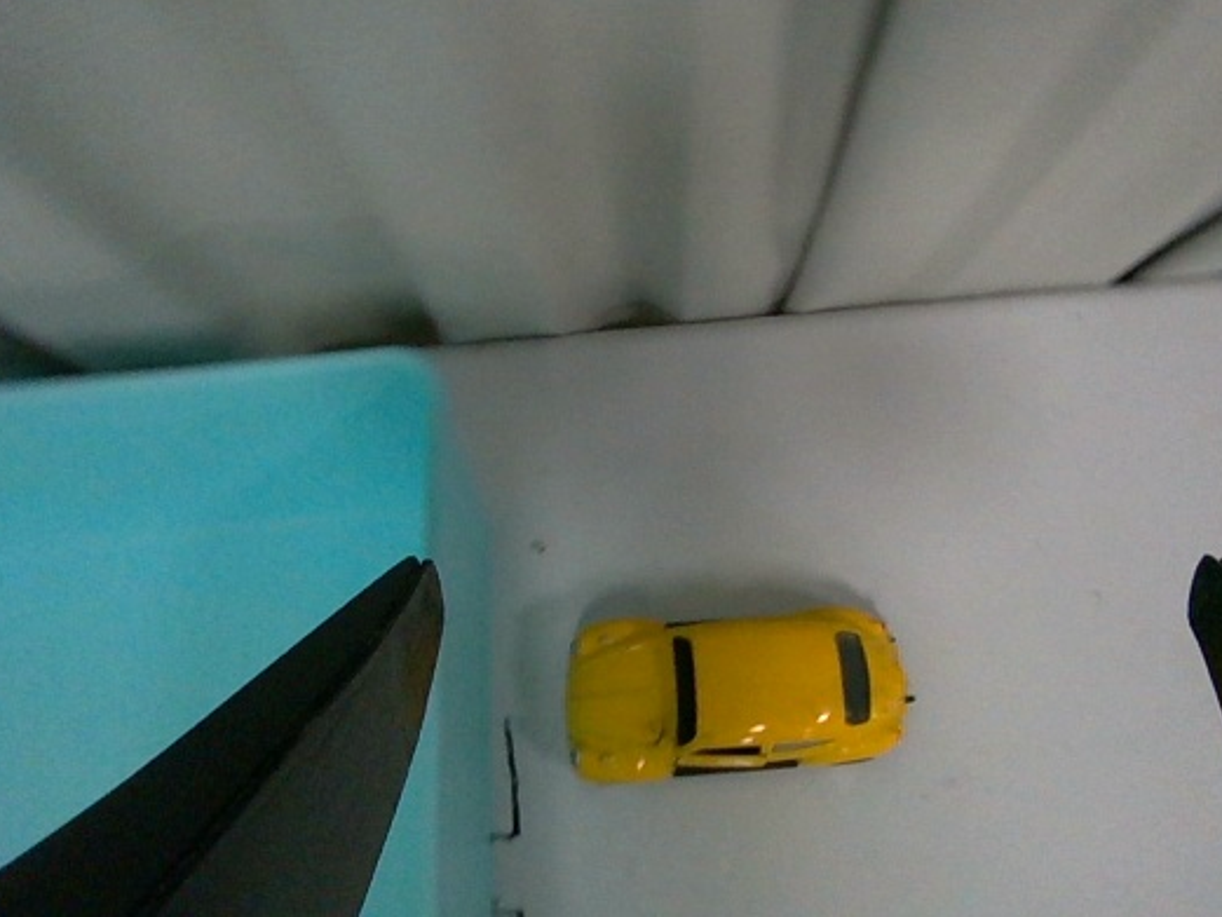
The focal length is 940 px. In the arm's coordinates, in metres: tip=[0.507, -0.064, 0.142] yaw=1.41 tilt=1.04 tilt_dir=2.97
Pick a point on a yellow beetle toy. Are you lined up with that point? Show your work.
Yellow beetle toy: at (735, 693)
Where the gripper would land if it went straight down: (719, 770)
Offset right in the picture ≈ 0.003 m
Offset up in the picture ≈ 0.019 m
Picture right, in the arm's axes = (cos(yaw), sin(yaw)) = (cos(1.41), sin(1.41)) = (0.160, 0.987)
Picture up, in the arm's axes = (-sin(yaw), cos(yaw)) = (-0.987, 0.160)
Move = offset right · picture right + offset up · picture up = 0.003 · (0.160, 0.987) + 0.019 · (-0.987, 0.160) = (-0.018, 0.006) m
New position = tip + move = (0.507, -0.064) + (-0.018, 0.006) = (0.489, -0.058) m
Length of the move = √((-0.018)² + 0.006²) = 0.019 m
Lined up (within 0.02 m)? 0.019 < 0.02, so yes
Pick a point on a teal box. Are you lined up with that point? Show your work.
Teal box: at (181, 564)
Where the gripper would land if it went straight down: (719, 770)
Offset right in the picture ≈ -0.175 m
Offset up in the picture ≈ 0.060 m
Picture right, in the arm's axes = (cos(yaw), sin(yaw)) = (cos(1.41), sin(1.41)) = (0.160, 0.987)
Picture up, in the arm's axes = (-sin(yaw), cos(yaw)) = (-0.987, 0.160)
Move = offset right · picture right + offset up · picture up = -0.175 · (0.160, 0.987) + 0.060 · (-0.987, 0.160) = (-0.087, -0.163) m
New position = tip + move = (0.507, -0.064) + (-0.087, -0.163) = (0.420, -0.227) m
Length of the move = √((-0.087)² + (-0.163)²) = 0.185 m
Lined up (within 0.02 m)? 0.185 ≥ 0.02, so no
